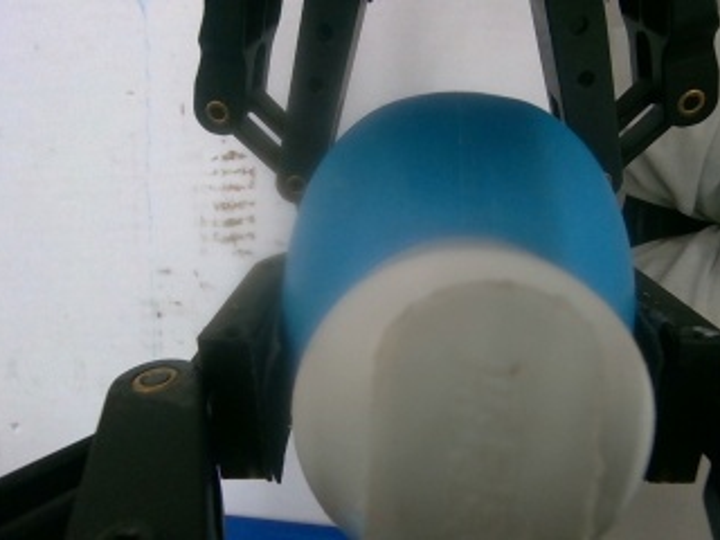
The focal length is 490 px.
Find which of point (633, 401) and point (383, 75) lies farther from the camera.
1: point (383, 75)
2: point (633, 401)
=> 1
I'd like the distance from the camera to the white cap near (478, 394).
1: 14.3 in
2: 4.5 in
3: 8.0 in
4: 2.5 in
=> 4
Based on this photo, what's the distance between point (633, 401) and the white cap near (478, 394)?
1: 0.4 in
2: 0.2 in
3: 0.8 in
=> 3
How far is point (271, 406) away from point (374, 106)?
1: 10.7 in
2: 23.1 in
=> 1
